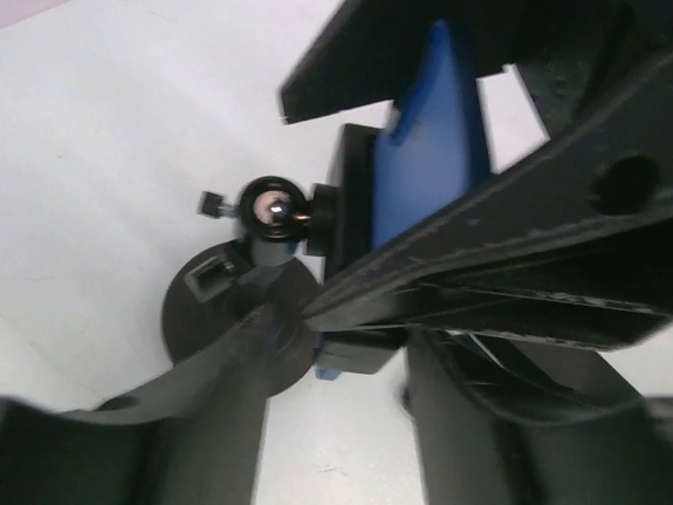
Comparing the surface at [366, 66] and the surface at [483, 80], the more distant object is the surface at [483, 80].
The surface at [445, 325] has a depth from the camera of 11.7 cm.
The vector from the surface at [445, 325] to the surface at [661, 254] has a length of 5.0 cm.
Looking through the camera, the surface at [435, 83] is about 12.3 cm away.
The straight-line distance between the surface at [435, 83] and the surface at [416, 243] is 5.4 cm.
